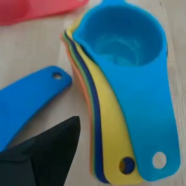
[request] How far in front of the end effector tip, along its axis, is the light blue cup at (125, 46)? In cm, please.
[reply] 5.3 cm along the approach axis.
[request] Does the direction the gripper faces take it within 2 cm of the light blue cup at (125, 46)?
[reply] no
